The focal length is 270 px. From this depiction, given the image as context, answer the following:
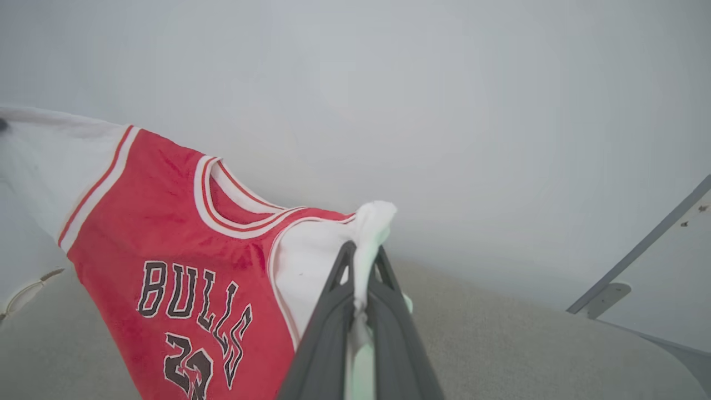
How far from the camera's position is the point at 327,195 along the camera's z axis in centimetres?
62.1

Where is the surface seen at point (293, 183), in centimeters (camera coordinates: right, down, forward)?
(-14.0, -3.4, 63.4)

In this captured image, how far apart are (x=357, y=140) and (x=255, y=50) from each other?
0.22 m

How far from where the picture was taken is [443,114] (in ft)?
1.37

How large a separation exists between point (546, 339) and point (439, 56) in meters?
0.43

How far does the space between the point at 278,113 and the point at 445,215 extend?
14.82 inches

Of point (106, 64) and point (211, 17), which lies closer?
point (211, 17)

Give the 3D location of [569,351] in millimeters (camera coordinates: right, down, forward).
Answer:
(305, 218, 382)

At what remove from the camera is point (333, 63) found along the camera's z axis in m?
0.42

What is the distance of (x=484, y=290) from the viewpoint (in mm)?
454

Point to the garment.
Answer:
[166, 234]

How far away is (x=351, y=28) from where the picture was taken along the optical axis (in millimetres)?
383

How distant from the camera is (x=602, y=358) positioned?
0.38 meters

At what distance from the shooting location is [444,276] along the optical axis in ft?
1.55

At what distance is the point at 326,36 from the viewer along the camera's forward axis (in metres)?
0.40

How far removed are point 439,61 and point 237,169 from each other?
51.0 centimetres

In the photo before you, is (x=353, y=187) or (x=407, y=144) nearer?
(x=407, y=144)
